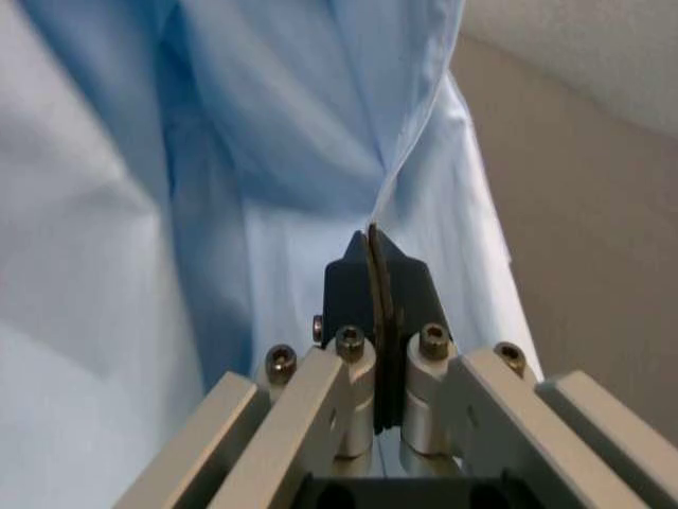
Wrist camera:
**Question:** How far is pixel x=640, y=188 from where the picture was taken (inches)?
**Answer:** 11.6 inches or so.

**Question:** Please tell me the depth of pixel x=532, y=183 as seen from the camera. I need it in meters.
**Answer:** It's roughly 0.281 meters from the lens.

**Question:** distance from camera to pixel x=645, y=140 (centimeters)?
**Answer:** Around 32.6 centimeters.

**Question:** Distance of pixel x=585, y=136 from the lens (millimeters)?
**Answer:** 319 millimeters or so.

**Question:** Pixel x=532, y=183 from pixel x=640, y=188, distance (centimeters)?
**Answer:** They're about 10.3 centimeters apart.

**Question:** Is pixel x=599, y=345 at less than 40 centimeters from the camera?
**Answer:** yes

